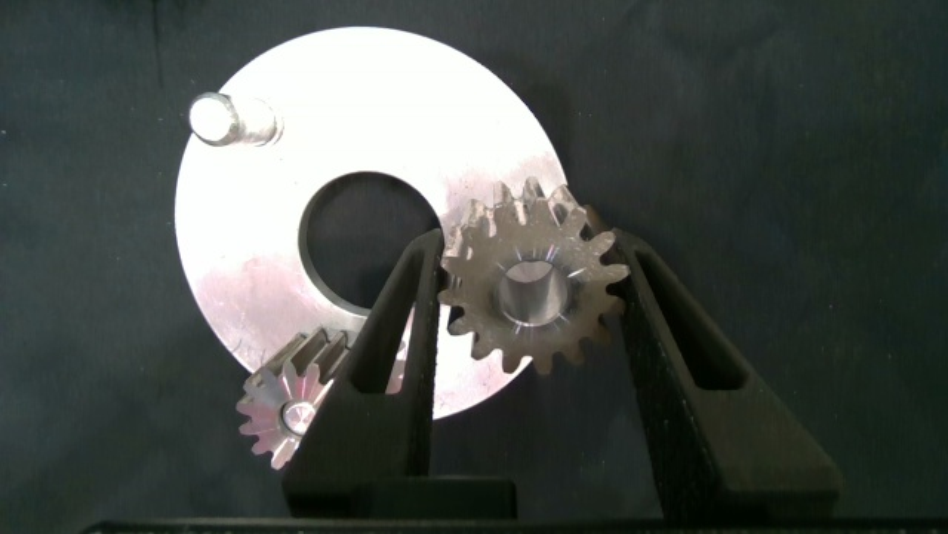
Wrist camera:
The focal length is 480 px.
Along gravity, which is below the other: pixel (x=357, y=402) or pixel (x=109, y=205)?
Pixel (x=109, y=205)
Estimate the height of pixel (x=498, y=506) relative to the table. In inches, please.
4.6 inches
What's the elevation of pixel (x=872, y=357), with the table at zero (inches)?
0.0 inches
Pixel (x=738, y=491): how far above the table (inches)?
4.4 inches
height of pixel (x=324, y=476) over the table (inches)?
4.4 inches
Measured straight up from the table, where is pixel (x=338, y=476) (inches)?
4.4 inches
